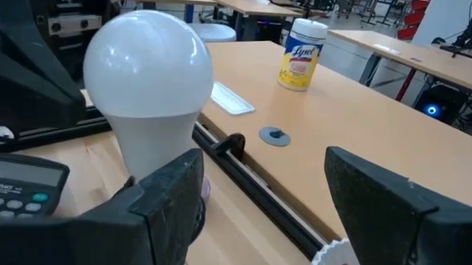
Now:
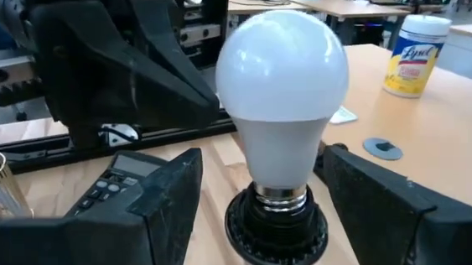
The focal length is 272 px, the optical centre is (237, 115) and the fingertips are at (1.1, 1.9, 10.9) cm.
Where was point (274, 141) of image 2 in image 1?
[146, 136]
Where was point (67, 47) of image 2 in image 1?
out of view
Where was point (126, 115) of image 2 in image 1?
out of view
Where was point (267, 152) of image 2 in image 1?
[141, 147]
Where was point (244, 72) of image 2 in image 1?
[112, 69]
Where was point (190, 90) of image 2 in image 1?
[51, 88]
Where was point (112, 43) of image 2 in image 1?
out of view
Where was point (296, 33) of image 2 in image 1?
[164, 34]
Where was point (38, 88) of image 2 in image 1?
out of view
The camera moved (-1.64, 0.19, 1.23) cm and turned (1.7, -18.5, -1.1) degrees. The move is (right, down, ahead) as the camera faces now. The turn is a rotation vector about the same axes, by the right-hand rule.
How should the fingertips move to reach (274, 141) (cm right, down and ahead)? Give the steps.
Match in image 1: (146, 136)
Lens distortion: small
Corrected for the turn = (146, 136) rotated by (-1.7, 18.5, 1.1) degrees = (236, 142)
Shift in x = 236 − 274 = -38 px
Pixels from centre = 236 − 237 = -1 px
Depth = (focal length × move right − pixels from centre × move ahead) ÷ shift = (272 × (-1.64) − (-1) × 1.23) ÷ (-38) = (-446.08 − (-1.23)) ÷ (-38) = -444.85 ÷ (-38) = 11.7 cm
Right of the camera = (x − centre x) × depth ÷ focal length = (274 − 237) × 11.7 ÷ 272 = 1.6 cm
Down from the camera = (y − centre y) × depth ÷ focal length = (141 − 115) × 11.7 ÷ 272 = 1.1 cm
From the fingertips = (right, down, depth) − fingertips = (1.6, 1.1, 11.7) − (1.1, 1.9, 10.9) = (0.5, -0.8, 0.8) cm
If I closed now, would that point be between the fingertips? maybe
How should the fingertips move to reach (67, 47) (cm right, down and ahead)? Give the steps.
Match in image 1: out of view, so can't triangulate
Depth ≈ 12.0 cm
Right of the camera = (x − centre x) × depth ÷ focal length = (67 − 237) × 12.0 ÷ 272 = -7.5 cm
Down from the camera = (y − centre y) × depth ÷ focal length = (47 − 115) × 12.0 ÷ 272 = -3.0 cm
From the fingertips = (right, down, depth) − fingertips = (-7.5, -3.0, 12.0) − (1.1, 1.9, 10.9) = (-8.6, -4.9, 1.1) cm
If I closed now, would that point be between the fingertips? no
